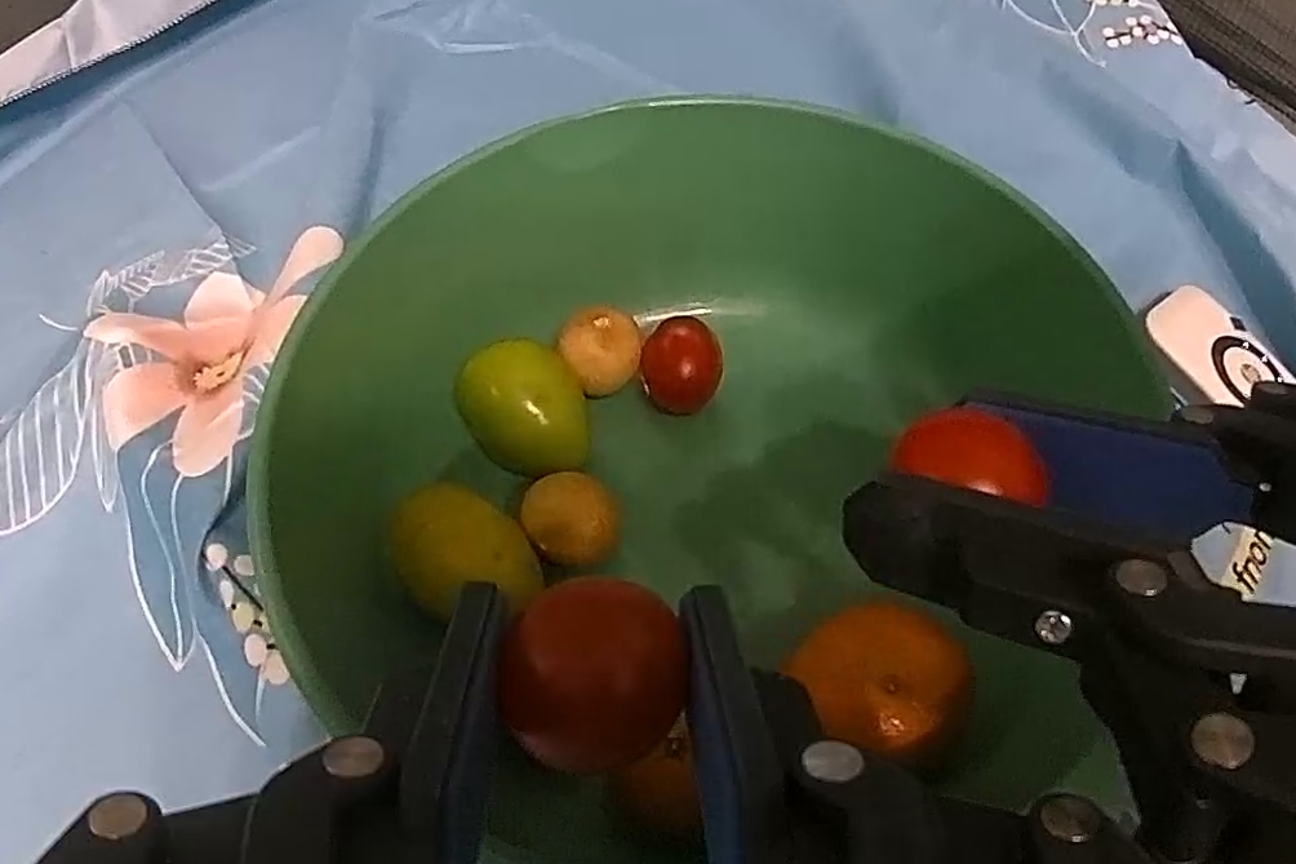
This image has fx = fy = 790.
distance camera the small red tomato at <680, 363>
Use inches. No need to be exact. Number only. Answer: 9
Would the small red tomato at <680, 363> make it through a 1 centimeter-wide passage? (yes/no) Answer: no
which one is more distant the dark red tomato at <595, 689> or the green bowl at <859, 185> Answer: green bowl
